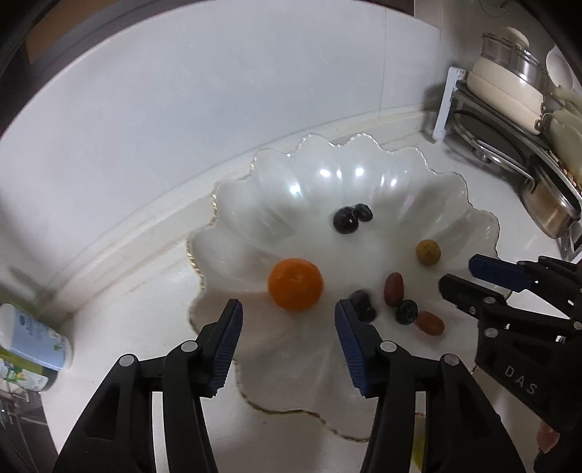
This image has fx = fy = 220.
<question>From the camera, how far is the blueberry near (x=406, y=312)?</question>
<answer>Roughly 16.1 cm from the viewpoint.</answer>
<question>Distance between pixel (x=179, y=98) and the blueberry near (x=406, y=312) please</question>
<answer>Around 27.2 cm.</answer>
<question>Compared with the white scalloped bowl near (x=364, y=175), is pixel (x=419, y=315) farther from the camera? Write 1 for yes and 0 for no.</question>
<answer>0</answer>
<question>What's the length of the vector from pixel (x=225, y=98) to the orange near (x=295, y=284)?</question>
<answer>roughly 18.5 cm</answer>
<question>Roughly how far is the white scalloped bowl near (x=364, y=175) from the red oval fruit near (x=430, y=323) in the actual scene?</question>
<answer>It comes to 17.1 cm.</answer>
